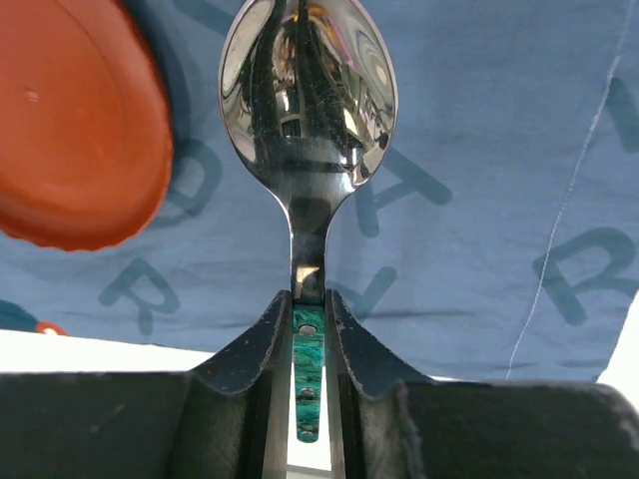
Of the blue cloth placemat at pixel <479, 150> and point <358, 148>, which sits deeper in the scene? The blue cloth placemat at pixel <479, 150>.
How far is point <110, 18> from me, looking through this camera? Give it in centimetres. Approx. 16.9 cm.
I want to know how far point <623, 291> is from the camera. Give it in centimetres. Approx. 20.8 cm.
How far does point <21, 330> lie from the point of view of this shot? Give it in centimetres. Approx. 30.7 cm.
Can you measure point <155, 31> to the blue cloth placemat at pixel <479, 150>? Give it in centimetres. Approx. 15.8 cm.
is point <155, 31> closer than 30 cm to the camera Yes.
